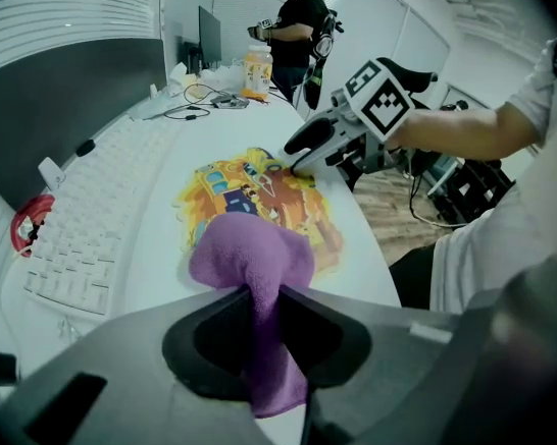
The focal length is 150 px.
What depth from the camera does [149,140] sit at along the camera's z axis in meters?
0.189

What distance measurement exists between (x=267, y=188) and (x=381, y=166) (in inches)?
7.85

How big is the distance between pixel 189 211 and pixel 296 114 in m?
0.478

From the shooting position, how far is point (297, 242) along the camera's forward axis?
0.132 meters

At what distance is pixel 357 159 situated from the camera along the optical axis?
9.22 inches

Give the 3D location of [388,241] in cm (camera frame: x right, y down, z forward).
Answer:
(100.9, 18.8, 128.0)

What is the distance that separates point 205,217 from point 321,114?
25.6cm

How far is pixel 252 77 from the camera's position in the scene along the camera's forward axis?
426 mm

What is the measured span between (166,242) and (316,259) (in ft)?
0.546

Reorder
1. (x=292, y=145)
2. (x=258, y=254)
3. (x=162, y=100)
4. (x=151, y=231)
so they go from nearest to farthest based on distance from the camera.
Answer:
1. (x=258, y=254)
2. (x=151, y=231)
3. (x=292, y=145)
4. (x=162, y=100)

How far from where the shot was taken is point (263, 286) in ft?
0.319

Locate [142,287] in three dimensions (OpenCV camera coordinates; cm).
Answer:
(-12.9, 6.6, 11.1)

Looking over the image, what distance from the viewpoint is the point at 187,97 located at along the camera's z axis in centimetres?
41.9

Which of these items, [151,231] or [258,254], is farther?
[151,231]

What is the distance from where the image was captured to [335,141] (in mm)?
193

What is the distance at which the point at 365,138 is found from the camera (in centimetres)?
17.2

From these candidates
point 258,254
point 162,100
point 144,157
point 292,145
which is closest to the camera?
point 258,254

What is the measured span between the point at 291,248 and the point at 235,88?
66.0 cm

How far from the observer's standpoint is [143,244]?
132mm

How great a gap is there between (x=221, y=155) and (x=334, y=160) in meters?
0.184

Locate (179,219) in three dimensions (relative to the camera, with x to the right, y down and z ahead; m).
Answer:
(-0.116, -0.002, 0.159)

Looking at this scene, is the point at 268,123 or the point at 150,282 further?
the point at 268,123

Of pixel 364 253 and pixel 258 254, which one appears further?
pixel 364 253
